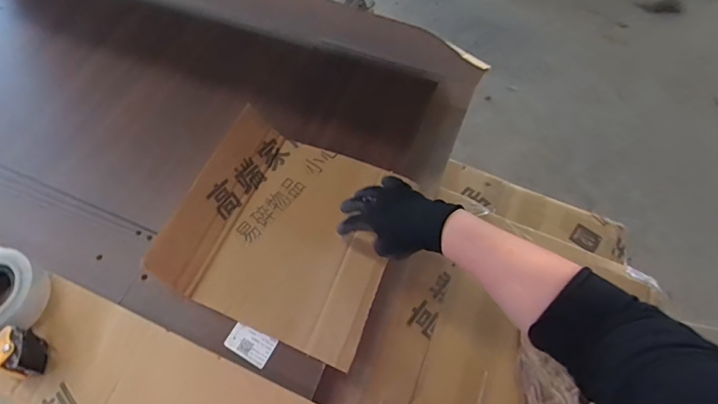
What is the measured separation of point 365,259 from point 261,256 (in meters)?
0.144

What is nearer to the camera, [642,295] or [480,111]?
[642,295]

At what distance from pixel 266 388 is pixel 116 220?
339 millimetres

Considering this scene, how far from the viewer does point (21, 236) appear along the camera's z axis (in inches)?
22.96

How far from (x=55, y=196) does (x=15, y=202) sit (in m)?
0.058

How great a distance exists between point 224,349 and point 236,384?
0.060 m

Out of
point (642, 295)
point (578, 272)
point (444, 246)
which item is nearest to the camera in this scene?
point (578, 272)

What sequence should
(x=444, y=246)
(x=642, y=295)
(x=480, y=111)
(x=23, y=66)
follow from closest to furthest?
(x=444, y=246)
(x=642, y=295)
(x=23, y=66)
(x=480, y=111)

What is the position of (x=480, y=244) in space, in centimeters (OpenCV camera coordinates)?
(11.9, 4.2, 44.7)

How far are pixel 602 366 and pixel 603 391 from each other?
1.8 cm

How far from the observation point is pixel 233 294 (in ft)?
1.838

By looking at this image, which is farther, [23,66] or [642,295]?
[23,66]

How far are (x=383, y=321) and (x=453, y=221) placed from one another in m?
0.219

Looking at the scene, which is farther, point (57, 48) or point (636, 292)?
point (57, 48)

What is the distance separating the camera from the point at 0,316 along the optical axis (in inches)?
19.59

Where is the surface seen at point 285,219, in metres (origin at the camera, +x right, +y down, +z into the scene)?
(-0.110, 0.026, 0.624)

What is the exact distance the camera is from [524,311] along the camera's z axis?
428 millimetres

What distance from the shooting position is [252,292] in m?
0.563

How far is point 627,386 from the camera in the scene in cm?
33.9

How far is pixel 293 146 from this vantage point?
0.689 m

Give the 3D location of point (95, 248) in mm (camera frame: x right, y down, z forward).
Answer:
(-381, 67, 587)

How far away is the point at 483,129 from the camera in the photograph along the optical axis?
68.29 inches

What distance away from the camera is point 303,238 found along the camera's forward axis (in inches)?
24.02
